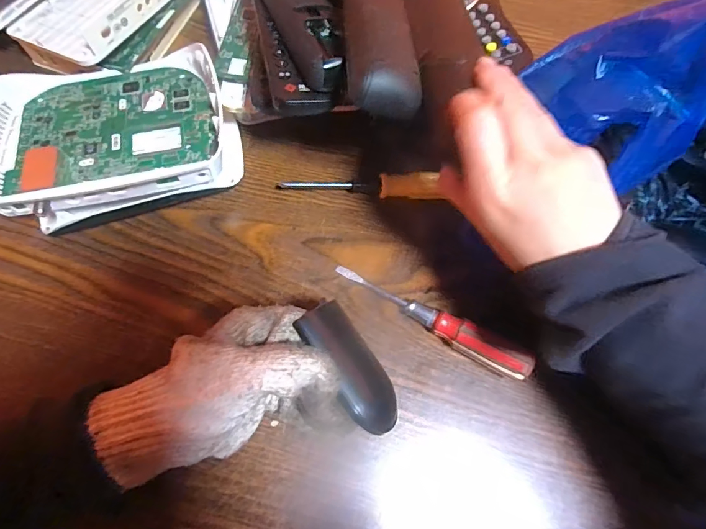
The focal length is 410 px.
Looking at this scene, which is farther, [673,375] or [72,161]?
[72,161]

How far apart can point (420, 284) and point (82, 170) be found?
27.2 centimetres

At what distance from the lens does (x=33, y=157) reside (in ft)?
0.913

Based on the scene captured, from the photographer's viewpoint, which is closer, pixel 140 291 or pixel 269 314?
pixel 269 314

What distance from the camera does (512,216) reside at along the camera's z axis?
21.2 centimetres

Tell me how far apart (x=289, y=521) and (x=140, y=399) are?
125 mm

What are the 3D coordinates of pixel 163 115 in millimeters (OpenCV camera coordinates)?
(-153, -120, 305)

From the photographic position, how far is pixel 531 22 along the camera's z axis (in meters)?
0.431

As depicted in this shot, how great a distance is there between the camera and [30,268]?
0.977 ft

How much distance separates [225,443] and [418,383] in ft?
0.441

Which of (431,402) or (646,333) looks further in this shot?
(431,402)

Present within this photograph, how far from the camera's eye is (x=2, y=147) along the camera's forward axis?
0.284 metres

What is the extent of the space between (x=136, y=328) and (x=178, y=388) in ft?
0.378

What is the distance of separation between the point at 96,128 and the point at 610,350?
366 mm

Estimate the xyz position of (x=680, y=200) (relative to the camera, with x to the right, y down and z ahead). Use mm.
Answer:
(238, -49, 335)

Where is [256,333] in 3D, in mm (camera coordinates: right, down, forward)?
(-58, 40, 239)

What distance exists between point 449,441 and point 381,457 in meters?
0.047

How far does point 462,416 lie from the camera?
30.2cm

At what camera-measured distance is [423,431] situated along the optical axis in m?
0.296

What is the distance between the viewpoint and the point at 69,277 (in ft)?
0.988

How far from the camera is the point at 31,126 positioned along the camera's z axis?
29.2 cm
